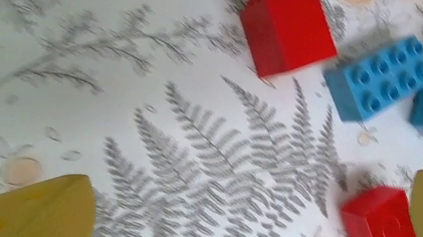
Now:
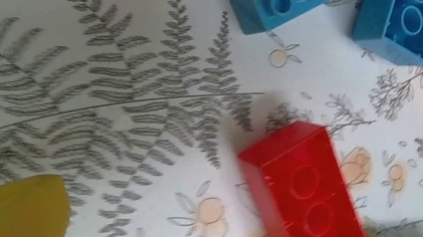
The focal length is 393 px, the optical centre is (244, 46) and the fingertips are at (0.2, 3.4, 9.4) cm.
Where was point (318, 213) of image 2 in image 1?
out of view
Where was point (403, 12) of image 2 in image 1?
out of view
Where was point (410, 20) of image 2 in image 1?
out of view
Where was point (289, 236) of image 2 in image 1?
out of view
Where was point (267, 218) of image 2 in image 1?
out of view
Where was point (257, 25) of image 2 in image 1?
[355, 117]
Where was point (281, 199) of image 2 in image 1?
out of view
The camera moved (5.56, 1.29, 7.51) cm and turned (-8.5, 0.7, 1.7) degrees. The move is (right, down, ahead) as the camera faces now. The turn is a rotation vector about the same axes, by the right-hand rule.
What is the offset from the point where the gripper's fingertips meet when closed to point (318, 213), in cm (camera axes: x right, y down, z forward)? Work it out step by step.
Match in image 1: out of view, so can't triangulate
Depth ≈ 14.9 cm
Right of the camera = (x − centre x) × depth ÷ focal length = (318 − 244) × 14.9 ÷ 393 = 2.8 cm
Down from the camera = (y − centre y) × depth ÷ focal length = (213 − 46) × 14.9 ÷ 393 = 6.3 cm
Offset = (right, down, depth) − fingertips = (2.8, 6.3, 14.9) − (0.2, 3.4, 9.4) = (2.6, 2.9, 5.5) cm
If I closed now, would that point be between the fingertips? no
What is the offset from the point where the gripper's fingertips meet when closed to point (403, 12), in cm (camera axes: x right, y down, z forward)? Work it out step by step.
Match in image 1: out of view, so can't triangulate
Depth ≈ 17.1 cm
Right of the camera = (x − centre x) × depth ÷ focal length = (403 − 244) × 17.1 ÷ 393 = 6.9 cm
Down from the camera = (y − centre y) × depth ÷ focal length = (12 − 46) × 17.1 ÷ 393 = -1.5 cm
Offset = (right, down, depth) − fingertips = (6.9, -1.5, 17.1) − (0.2, 3.4, 9.4) = (6.7, -4.9, 7.7) cm
If I closed now, would that point be between the fingertips? no
